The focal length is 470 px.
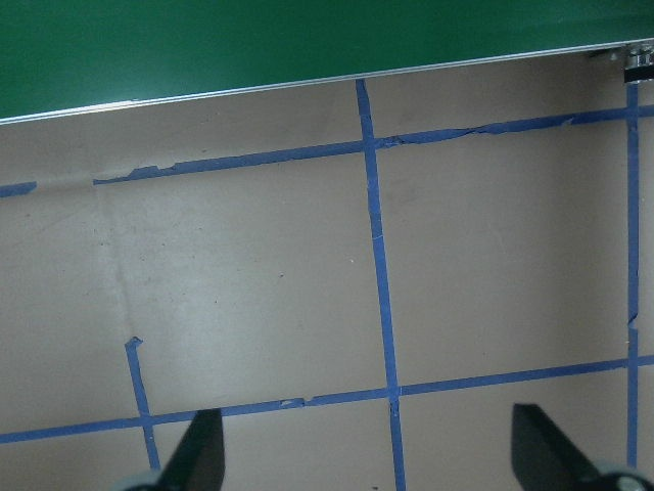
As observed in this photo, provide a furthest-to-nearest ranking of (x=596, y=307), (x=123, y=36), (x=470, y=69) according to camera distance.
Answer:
(x=596, y=307), (x=470, y=69), (x=123, y=36)

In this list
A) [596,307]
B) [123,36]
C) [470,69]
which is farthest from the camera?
[596,307]

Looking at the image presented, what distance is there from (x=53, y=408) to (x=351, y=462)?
0.302 m

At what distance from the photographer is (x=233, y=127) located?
42.2 centimetres

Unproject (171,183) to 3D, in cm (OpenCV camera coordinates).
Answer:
(-14.5, -5.6, 43.0)

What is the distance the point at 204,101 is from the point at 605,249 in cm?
39.4

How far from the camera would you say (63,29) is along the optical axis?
13.35 inches

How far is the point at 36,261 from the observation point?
0.440 metres

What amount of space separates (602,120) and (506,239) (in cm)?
13.6

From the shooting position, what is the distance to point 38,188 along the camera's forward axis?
1.405 feet

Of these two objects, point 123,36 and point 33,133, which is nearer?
point 123,36

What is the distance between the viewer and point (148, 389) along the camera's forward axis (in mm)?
466

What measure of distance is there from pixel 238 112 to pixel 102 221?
16.1cm

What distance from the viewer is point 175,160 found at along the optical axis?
1.397 feet

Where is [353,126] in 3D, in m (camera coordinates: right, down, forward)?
(0.020, -0.106, 0.423)

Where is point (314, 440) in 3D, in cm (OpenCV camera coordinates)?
(-1.7, 19.8, 47.8)

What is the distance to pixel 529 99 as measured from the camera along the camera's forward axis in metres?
0.421

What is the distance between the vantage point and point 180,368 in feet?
1.517

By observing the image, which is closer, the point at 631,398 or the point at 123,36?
the point at 123,36

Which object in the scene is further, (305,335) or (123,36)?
(305,335)

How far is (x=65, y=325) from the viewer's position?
1.485 ft

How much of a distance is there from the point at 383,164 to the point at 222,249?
0.553 feet

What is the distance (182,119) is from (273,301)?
0.607 ft
